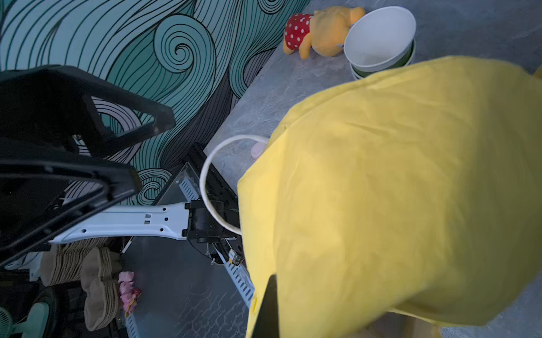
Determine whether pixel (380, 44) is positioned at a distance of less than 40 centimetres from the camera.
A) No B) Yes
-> B
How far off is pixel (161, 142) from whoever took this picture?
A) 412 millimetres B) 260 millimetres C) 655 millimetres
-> C
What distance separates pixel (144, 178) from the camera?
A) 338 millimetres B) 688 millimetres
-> B
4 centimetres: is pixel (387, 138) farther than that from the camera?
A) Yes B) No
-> A
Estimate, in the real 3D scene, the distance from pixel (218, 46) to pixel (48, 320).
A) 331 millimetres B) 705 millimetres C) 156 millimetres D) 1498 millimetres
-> D
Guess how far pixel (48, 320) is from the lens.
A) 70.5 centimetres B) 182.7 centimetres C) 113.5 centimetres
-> C
